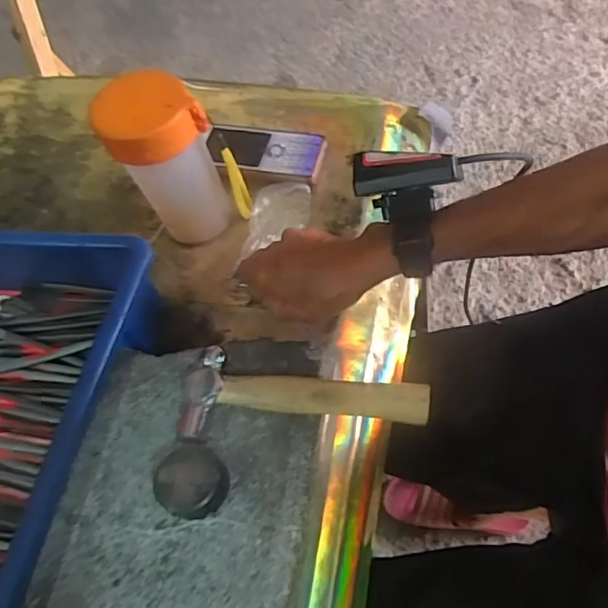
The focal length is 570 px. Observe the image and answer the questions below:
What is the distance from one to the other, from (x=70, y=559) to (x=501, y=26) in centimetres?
153.0

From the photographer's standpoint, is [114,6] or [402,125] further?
[114,6]

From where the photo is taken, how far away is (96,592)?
327 millimetres

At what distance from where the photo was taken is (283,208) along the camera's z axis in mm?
498

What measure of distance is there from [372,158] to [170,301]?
0.713 feet

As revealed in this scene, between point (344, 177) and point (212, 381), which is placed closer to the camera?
point (212, 381)

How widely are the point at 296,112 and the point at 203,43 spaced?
1.14 metres

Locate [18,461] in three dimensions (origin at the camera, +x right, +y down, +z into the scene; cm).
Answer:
(-18.3, 10.4, 40.3)

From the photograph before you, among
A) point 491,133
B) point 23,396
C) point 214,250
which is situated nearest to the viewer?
point 23,396

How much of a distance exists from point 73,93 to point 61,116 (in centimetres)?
2.7

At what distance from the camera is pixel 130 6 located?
1714mm

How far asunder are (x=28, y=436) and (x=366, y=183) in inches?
11.13

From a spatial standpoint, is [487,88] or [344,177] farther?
[487,88]

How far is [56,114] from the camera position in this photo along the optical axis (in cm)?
64.7

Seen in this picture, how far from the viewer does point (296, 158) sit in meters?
0.53

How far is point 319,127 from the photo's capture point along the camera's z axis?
0.57m

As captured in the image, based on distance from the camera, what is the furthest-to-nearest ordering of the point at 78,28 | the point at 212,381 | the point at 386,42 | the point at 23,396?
1. the point at 78,28
2. the point at 386,42
3. the point at 23,396
4. the point at 212,381

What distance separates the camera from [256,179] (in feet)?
1.77

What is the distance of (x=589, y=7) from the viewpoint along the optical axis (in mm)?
1404

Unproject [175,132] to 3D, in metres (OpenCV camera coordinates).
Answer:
(-0.086, -0.120, 0.421)

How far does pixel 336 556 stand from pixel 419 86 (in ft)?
4.05

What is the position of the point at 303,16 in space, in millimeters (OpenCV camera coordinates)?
(10, -773, 1579)

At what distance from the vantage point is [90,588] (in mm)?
329
